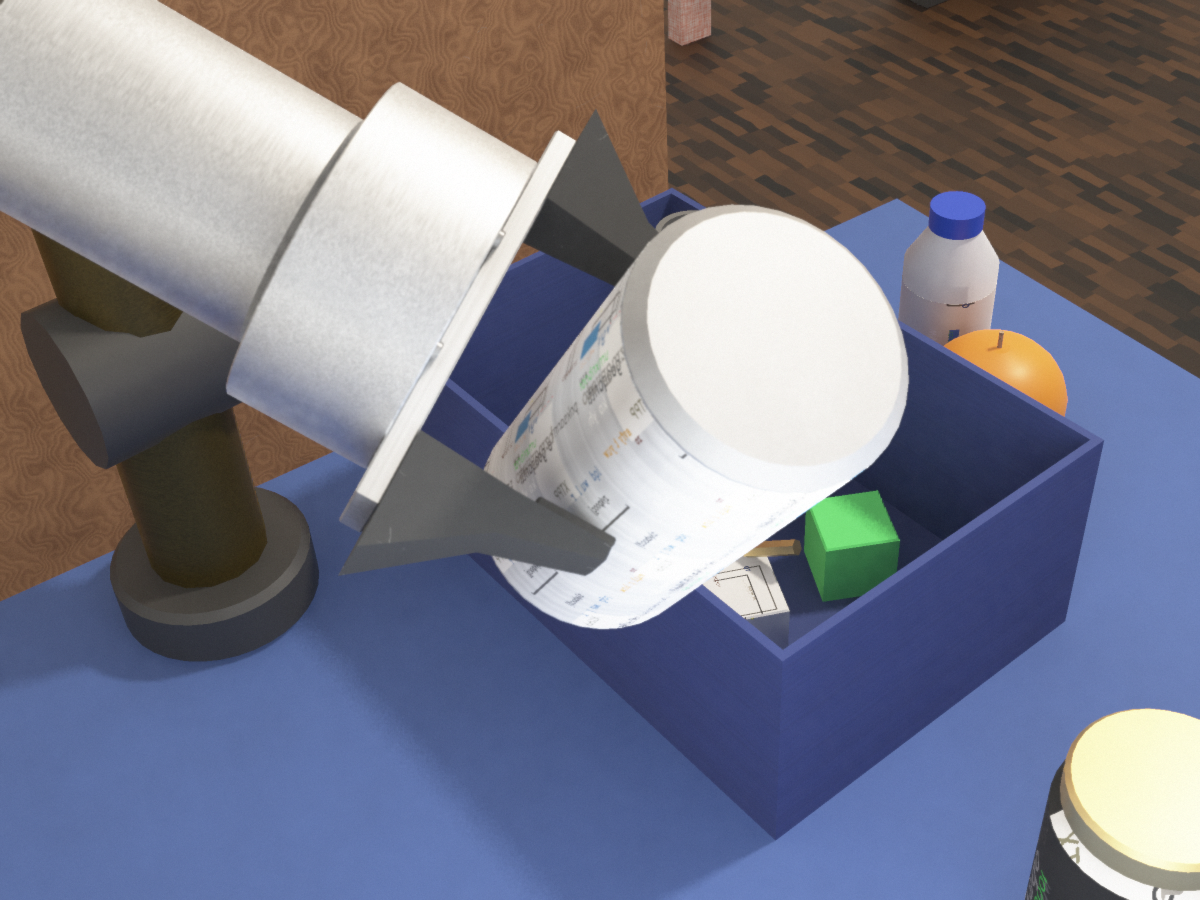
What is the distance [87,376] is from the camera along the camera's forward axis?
0.655 metres

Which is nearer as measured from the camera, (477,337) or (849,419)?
(849,419)

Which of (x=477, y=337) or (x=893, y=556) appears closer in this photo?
(x=893, y=556)

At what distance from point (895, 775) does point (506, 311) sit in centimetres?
32.1

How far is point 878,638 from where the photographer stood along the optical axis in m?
0.642

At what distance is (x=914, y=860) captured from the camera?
2.182 feet

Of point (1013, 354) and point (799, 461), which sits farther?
point (1013, 354)

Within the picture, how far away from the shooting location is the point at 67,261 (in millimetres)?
644

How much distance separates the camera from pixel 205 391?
690mm

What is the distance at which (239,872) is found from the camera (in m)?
0.679

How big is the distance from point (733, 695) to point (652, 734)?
91 millimetres

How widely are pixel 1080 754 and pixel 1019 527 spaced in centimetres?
15.8

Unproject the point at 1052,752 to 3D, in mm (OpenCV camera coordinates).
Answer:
(210, 140, 705)

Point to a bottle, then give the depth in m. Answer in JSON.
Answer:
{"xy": [950, 271], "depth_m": 0.846}

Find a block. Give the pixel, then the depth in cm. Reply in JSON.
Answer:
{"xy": [850, 544], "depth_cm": 75.7}

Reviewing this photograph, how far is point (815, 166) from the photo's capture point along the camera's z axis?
8.325ft

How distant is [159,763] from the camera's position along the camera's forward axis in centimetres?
72.7

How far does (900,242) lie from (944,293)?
0.187m

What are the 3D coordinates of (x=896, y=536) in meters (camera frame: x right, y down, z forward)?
(0.148, 0.043, 0.759)
